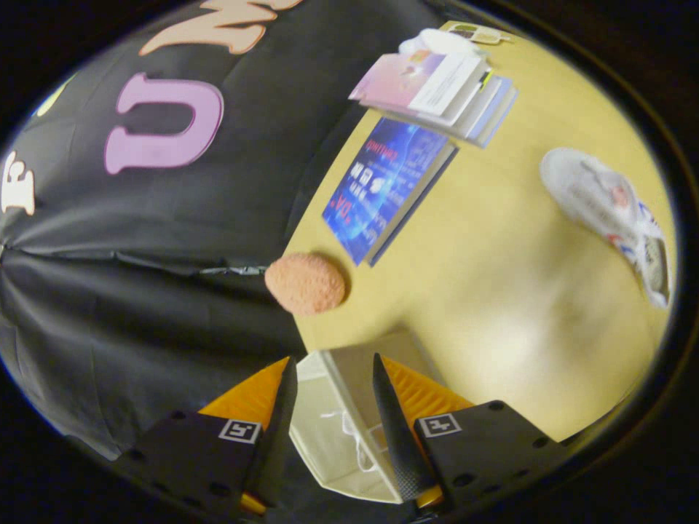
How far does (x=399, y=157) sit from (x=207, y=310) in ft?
2.157

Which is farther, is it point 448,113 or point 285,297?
point 285,297

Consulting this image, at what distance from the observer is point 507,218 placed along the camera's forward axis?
0.243 m

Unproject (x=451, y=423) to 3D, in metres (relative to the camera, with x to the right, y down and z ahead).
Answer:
(0.038, 0.066, 0.061)

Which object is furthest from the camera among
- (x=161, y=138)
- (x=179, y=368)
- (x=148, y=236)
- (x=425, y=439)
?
(x=148, y=236)

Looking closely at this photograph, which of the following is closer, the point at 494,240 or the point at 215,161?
the point at 494,240

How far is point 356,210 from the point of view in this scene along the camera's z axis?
0.397m

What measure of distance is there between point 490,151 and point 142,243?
846 mm

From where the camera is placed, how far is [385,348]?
0.276 metres

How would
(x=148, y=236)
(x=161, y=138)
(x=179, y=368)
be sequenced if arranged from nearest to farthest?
(x=161, y=138) → (x=179, y=368) → (x=148, y=236)

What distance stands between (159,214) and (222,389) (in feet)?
1.858

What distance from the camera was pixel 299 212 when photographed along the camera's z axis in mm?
687

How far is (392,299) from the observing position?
1.228ft

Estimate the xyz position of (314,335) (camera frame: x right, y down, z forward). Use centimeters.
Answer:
(-8.2, 19.8, 53.6)

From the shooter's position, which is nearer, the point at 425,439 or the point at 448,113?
the point at 425,439

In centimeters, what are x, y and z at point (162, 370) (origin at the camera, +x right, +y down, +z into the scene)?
(-47.2, 31.3, 40.2)

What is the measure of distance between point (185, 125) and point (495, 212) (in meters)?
0.619

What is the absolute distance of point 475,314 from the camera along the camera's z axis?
269 mm

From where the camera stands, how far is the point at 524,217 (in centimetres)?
22.6

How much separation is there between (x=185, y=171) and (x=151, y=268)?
0.368 metres

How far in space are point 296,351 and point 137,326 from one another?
0.493 meters

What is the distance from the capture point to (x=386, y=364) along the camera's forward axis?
12.6cm

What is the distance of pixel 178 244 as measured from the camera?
1.896 feet
